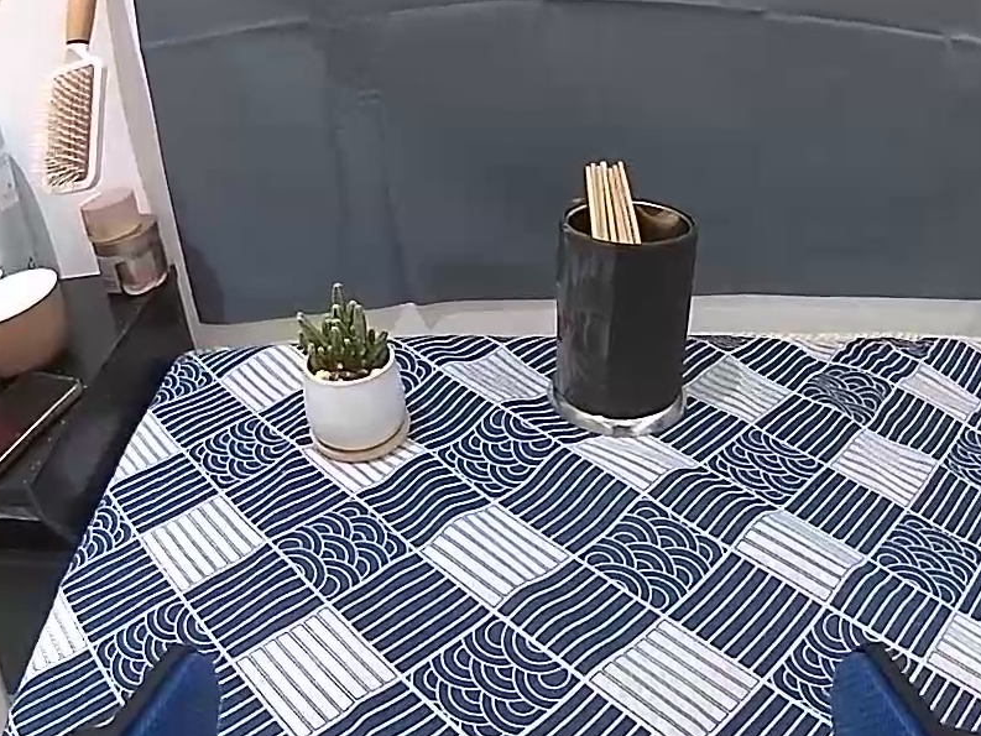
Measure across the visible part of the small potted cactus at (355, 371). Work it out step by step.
Actual size ≈ 7.1 cm
Opposite edges: (304, 382), (398, 363)
Size in the image = √((398 - 304)² + (382 - 363)²) = 96 px
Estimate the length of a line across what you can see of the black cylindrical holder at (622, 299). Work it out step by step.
Actual size ≈ 10.1 cm
Opposite edges: (557, 310), (686, 321)
Size in the image = √((686 - 557)² + (321 - 310)²) = 129 px
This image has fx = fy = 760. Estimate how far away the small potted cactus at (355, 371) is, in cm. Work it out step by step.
Distance = focal length · actual size / size in the image = 760 · 7.1 / 96 = 56.2 cm
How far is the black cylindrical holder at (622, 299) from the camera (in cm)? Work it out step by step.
Distance = focal length · actual size / size in the image = 760 · 10.1 / 129 = 59.5 cm
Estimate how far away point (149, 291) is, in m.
0.689
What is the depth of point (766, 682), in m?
0.422
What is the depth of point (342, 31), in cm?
60.3
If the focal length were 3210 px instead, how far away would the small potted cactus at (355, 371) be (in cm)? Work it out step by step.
Distance = focal length · actual size / size in the image = 3210 · 7.1 / 96 = 237.4 cm
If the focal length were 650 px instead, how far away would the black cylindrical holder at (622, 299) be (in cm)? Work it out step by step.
Distance = focal length · actual size / size in the image = 650 · 10.1 / 129 = 50.9 cm
